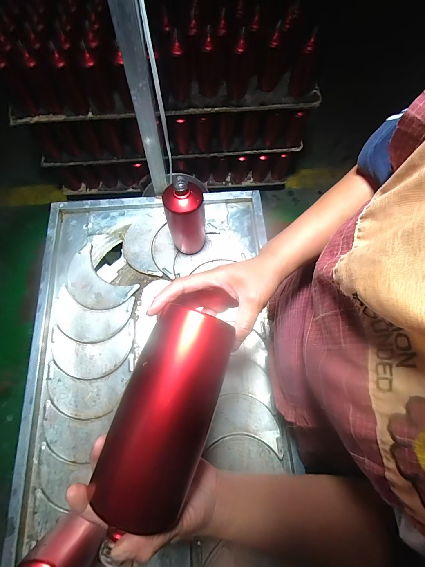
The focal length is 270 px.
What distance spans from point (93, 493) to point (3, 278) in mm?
1403

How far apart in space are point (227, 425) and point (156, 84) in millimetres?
663

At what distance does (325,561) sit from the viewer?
25.6cm

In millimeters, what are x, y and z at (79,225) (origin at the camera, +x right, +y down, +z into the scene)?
(-345, -150, 694)

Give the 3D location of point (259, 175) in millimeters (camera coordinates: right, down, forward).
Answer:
(251, -579, 1441)

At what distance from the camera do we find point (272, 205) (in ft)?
4.88

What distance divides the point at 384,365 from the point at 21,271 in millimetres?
1552

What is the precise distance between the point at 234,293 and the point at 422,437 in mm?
178

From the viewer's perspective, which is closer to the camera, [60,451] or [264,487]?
[264,487]

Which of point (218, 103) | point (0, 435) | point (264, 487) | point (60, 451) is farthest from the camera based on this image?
point (0, 435)

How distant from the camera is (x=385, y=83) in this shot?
1.09 metres

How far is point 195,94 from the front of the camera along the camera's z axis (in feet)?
3.48

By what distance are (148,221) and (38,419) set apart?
0.49 m

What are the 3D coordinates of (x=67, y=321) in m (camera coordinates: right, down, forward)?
(-0.323, 0.085, 0.599)

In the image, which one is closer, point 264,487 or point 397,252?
point 397,252

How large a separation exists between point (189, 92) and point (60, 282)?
0.89 m

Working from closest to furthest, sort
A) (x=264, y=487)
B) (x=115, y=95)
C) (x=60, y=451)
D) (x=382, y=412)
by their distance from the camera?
(x=382, y=412)
(x=264, y=487)
(x=60, y=451)
(x=115, y=95)

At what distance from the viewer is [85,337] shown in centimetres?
59.3

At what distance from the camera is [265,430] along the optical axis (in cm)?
53.9

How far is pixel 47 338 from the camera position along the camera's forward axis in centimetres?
59.1

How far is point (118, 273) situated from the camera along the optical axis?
66.0 cm

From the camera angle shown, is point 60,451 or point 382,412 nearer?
point 382,412

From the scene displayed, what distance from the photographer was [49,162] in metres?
1.23
